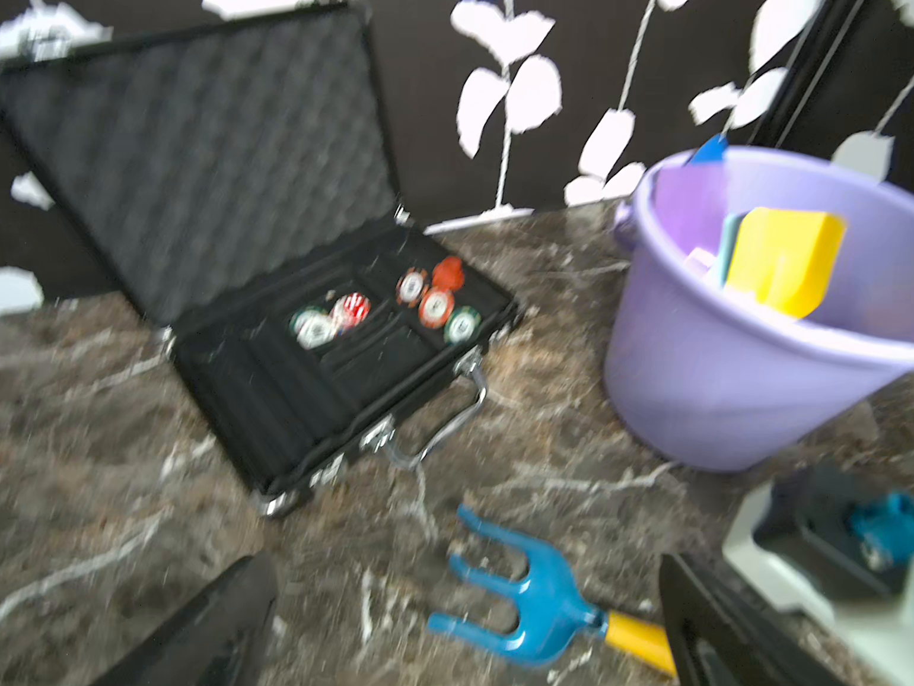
Per the end effector's camera, does it need to go up or down to point at the tines at 459,624?
(A) up
(B) down
B

I want to know how far the tines at 459,624 is from the camera.
(A) 16.8 centimeters
(B) 26.5 centimeters
B

How far sideways must you move the gripper to be aligned with the tines at 459,624, in cm?
0.3 centimeters to the left.

